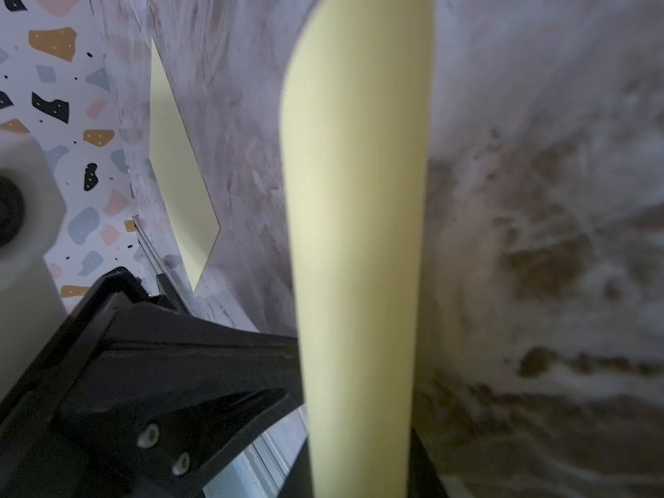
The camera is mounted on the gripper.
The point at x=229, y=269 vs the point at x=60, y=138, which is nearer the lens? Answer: The point at x=229, y=269.
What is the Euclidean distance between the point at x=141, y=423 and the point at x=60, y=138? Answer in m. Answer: 0.588 m.
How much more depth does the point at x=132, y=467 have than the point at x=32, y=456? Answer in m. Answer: 0.023 m.
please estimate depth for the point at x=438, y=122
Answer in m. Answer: 0.070 m.
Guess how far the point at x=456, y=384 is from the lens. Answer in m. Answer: 0.083 m.
